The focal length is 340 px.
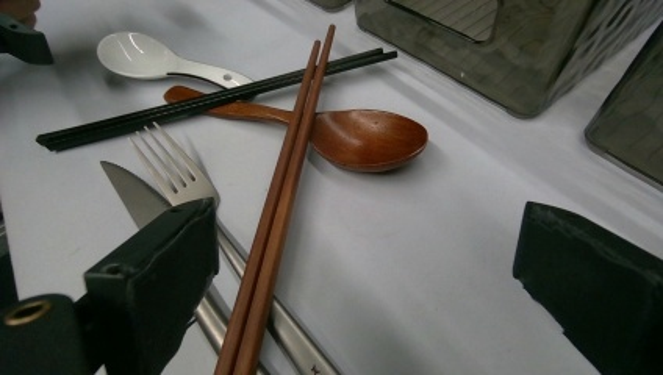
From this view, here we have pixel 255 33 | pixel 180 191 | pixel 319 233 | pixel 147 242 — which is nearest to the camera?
pixel 147 242

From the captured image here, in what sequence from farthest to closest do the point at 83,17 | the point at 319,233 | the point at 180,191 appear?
the point at 83,17
the point at 180,191
the point at 319,233

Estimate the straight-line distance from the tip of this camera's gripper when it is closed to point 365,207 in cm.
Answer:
5.8

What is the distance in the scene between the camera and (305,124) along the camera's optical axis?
7.34 inches

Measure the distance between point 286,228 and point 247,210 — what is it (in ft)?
0.111

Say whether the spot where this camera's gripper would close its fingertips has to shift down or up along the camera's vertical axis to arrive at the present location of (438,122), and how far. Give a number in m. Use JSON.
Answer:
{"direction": "up", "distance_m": 0.043}

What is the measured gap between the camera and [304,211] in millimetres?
173

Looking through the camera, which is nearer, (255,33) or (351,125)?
(351,125)

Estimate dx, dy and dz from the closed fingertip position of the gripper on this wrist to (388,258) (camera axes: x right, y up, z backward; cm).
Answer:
(1.7, -2.6, -4.1)

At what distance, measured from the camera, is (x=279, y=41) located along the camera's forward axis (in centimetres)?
26.3

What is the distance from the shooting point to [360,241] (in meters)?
0.160

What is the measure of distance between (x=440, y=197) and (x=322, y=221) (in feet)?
0.192

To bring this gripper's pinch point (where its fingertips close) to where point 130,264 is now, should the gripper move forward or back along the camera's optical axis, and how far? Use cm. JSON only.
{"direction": "back", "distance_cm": 5.4}

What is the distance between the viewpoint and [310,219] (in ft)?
0.559

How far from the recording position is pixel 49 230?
19.2 cm

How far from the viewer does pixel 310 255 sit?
0.160 meters

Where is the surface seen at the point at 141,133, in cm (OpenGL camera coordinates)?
(-12.7, 3.6, -22.7)

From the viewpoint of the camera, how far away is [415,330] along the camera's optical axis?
0.135 m

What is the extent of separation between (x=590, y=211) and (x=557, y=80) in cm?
6.6

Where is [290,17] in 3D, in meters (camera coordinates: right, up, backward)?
(-0.034, 0.140, -0.280)

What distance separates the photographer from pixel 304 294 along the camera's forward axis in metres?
0.150

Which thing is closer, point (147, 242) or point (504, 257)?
point (147, 242)

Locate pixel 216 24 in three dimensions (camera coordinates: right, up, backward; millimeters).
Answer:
(-99, 142, -294)

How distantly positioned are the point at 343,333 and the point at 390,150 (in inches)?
3.49

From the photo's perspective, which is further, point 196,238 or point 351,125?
point 351,125

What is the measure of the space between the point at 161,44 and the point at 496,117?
0.248m

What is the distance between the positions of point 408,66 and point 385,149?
81 mm
